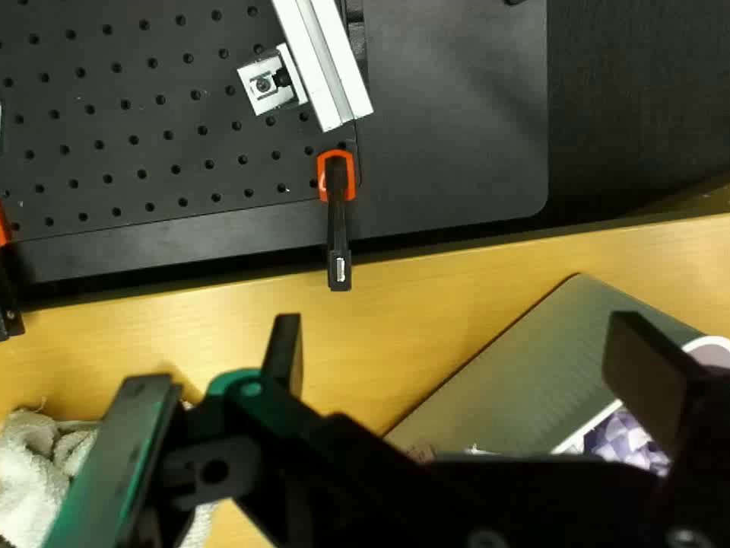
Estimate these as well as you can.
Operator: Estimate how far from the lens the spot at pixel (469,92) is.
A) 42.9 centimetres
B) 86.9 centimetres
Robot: A) 42.9 centimetres
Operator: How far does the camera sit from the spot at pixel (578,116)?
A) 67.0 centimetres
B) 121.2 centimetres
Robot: B) 121.2 centimetres
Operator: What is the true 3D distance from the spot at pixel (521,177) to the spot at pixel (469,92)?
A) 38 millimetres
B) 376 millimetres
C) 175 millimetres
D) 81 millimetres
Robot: D) 81 millimetres
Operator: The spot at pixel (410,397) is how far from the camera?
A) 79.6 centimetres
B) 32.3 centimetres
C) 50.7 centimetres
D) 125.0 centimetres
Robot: C) 50.7 centimetres
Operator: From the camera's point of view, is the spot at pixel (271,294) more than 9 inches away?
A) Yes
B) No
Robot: A) Yes
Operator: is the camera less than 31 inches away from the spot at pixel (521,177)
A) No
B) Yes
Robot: B) Yes
